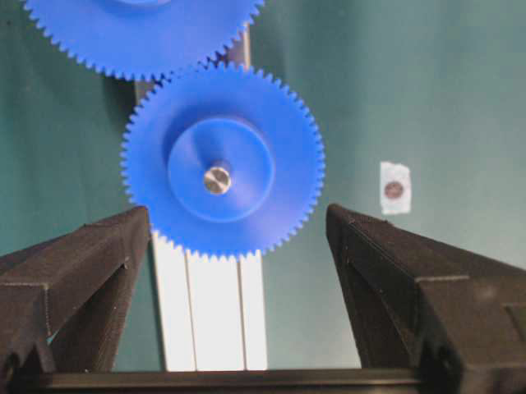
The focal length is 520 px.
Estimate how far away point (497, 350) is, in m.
0.08
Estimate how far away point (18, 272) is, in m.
0.10
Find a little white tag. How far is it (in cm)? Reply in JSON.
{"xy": [395, 187], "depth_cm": 31.7}
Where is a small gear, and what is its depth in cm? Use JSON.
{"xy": [222, 160], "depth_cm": 24.9}
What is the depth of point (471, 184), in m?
0.32
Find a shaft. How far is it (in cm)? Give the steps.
Pixel: (217, 179)
Endpoints: (203, 180), (232, 180)
Apparent size = 232 - 203 = 29 px
Real size ≈ 1.3 cm
Distance = focal length * real size / apparent size = 520 * 1.3 / 29 = 23.3 cm
